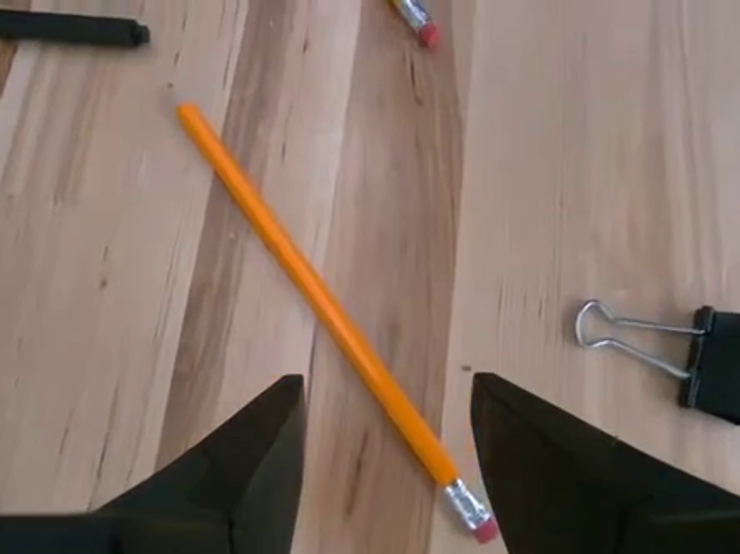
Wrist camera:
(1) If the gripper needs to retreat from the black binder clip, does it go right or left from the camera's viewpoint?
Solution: left
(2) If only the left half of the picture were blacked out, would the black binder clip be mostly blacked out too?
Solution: no
